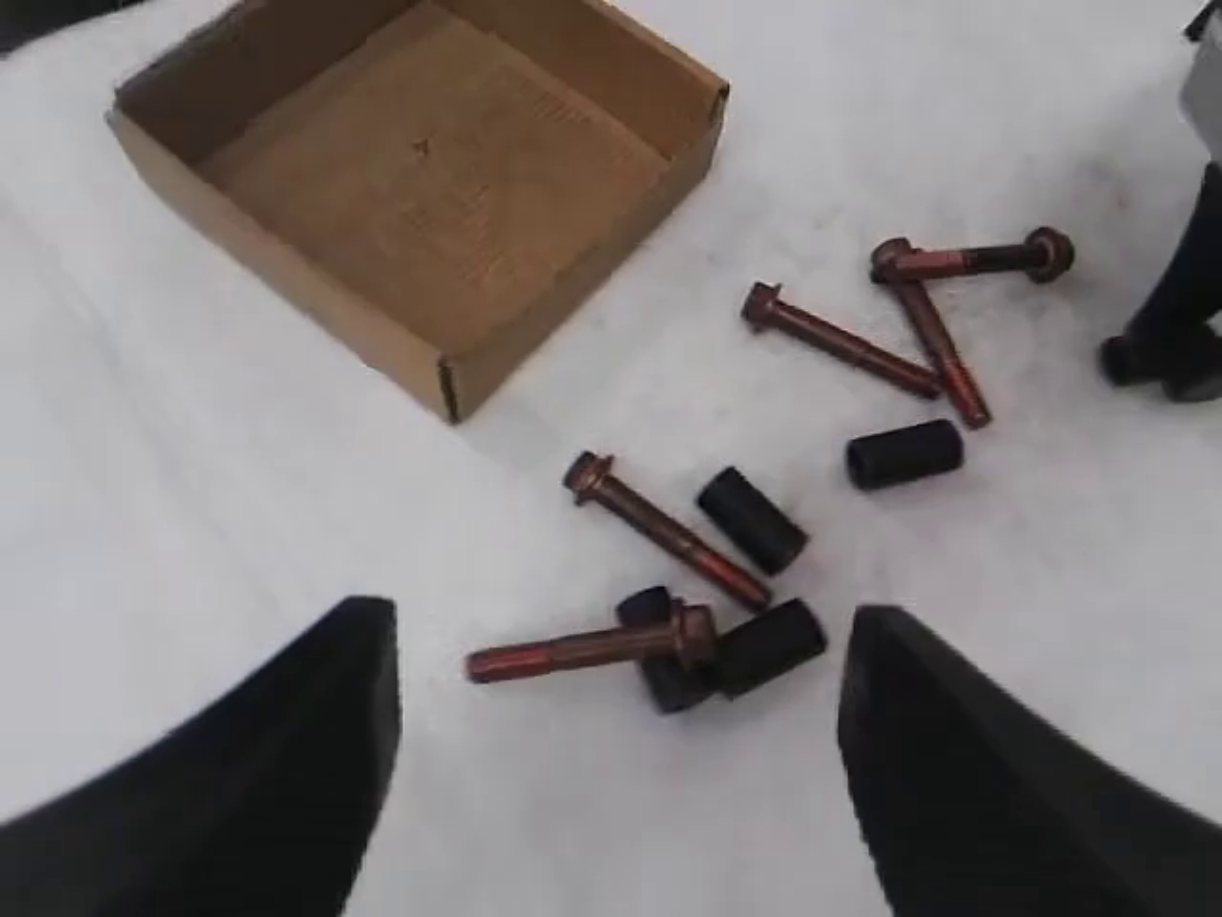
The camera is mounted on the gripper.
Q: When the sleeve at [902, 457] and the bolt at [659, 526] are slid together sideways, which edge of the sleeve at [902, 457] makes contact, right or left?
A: left
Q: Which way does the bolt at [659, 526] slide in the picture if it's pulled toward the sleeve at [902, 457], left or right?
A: right
